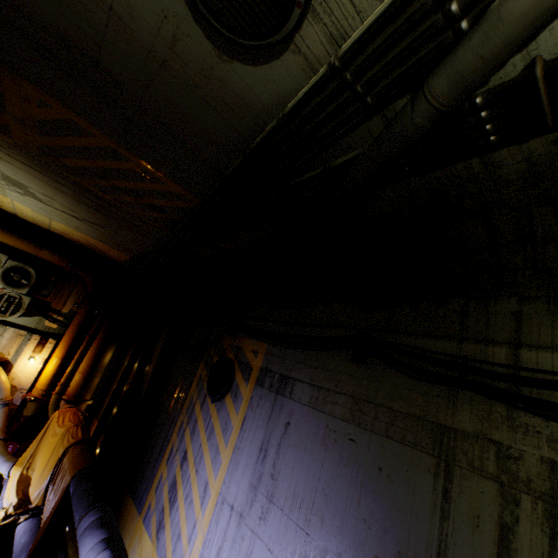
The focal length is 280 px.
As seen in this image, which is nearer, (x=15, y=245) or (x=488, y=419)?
(x=488, y=419)

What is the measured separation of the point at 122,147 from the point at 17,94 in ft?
3.95

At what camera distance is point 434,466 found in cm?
249

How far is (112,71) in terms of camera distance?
2.56 metres

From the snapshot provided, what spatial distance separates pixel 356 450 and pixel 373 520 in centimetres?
58

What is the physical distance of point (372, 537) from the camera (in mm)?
2586

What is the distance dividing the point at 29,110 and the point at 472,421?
5.96m

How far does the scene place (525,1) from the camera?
121cm

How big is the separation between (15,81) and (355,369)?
201 inches

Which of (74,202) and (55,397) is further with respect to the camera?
(55,397)

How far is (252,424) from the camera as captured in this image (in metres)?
4.30

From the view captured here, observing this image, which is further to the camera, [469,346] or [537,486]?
[469,346]

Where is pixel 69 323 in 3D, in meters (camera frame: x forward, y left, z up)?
(9.55, 7.18, -1.54)

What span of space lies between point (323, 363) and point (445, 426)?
1.60 metres

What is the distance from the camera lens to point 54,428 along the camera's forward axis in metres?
7.50

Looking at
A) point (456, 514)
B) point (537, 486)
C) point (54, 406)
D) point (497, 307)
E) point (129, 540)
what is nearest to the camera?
point (537, 486)

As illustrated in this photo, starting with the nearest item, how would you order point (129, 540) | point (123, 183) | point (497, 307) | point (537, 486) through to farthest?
point (537, 486)
point (497, 307)
point (123, 183)
point (129, 540)

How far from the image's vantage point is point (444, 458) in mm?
2475

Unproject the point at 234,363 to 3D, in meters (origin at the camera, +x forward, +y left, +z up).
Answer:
(5.34, 0.84, -1.61)

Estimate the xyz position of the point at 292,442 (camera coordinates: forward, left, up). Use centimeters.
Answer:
(365, -18, -214)

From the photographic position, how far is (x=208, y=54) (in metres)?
2.13

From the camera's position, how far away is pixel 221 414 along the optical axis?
4.95 meters

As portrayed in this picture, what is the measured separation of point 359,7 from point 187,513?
632 centimetres
